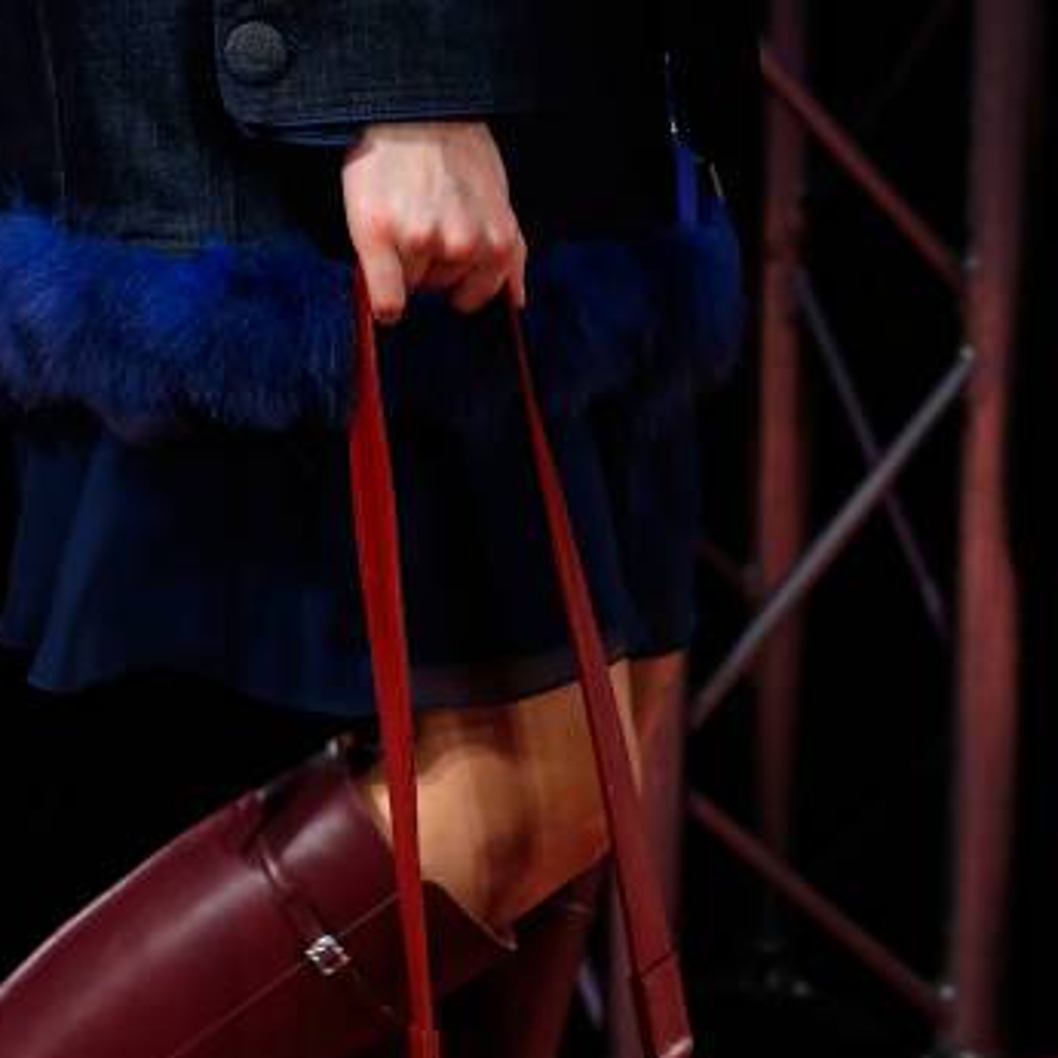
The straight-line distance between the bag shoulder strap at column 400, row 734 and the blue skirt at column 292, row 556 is 0.16 m.
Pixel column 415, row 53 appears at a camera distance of 2.15 m.
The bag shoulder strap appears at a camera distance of 2.19 m.
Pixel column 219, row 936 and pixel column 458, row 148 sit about 0.41 m from each other.
